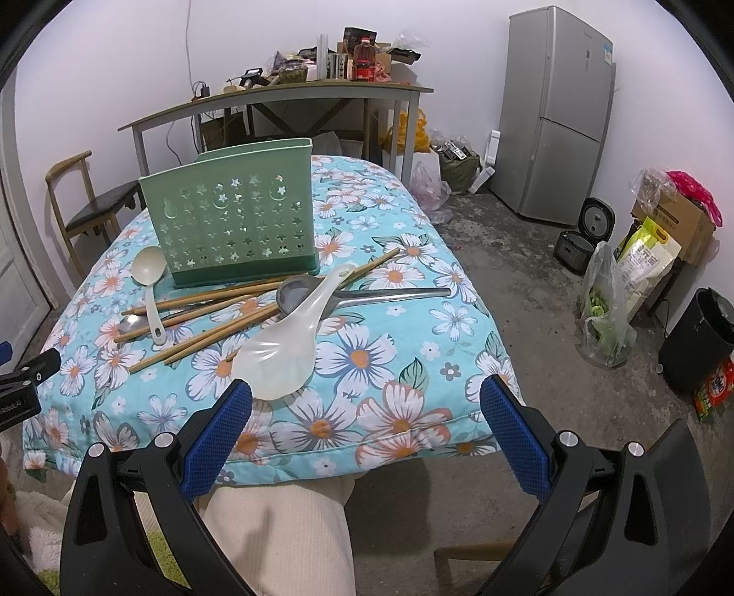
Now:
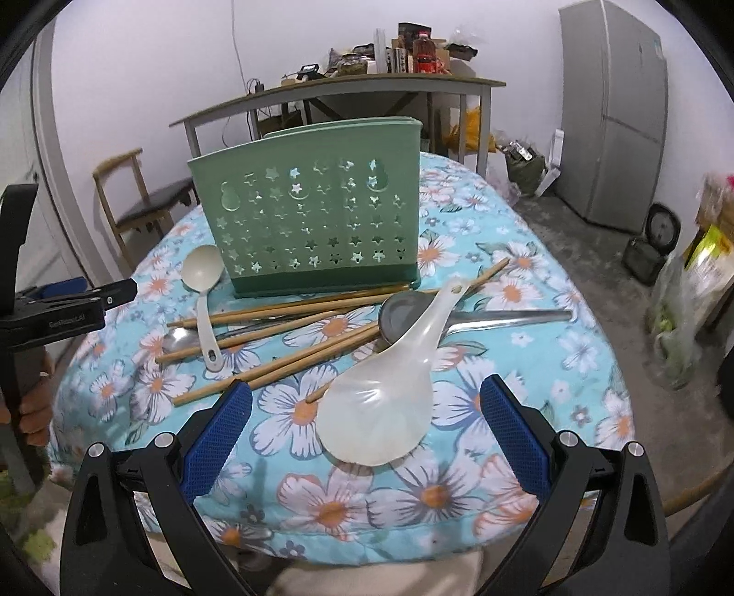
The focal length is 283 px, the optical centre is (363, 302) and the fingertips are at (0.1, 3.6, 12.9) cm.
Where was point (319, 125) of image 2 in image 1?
[237, 149]
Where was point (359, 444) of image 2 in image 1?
[260, 388]
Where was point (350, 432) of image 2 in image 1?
[254, 380]
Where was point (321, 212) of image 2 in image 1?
[237, 218]
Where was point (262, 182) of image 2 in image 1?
[194, 196]
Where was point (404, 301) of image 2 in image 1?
[298, 283]
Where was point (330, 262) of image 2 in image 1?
[247, 256]
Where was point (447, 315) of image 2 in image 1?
[331, 293]
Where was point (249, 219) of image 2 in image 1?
[185, 224]
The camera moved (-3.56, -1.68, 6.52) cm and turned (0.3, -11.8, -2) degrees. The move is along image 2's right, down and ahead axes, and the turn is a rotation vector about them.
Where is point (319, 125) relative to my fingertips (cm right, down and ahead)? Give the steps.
Match in image 1: (237, 149)
Lens distortion: too large to triangulate
Depth ~ 21.5 cm
Right of the camera ~ -3.9 cm
Down from the camera ~ -15.8 cm
Offset = (right, down, depth) - fingertips = (-3.9, -15.8, 21.5) - (0.1, 3.6, 12.9) = (-4.0, -19.4, 8.6) cm
Between the fingers? no
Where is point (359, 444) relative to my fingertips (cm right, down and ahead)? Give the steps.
Match in image 1: (260, 388)
Lens distortion: too large to triangulate
Depth ~ 14.3 cm
Right of the camera ~ -0.2 cm
Down from the camera ~ 7.9 cm
Offset = (right, down, depth) - fingertips = (-0.2, 7.9, 14.3) - (0.1, 3.6, 12.9) = (-0.3, 4.3, 1.4) cm
Between the fingers? no
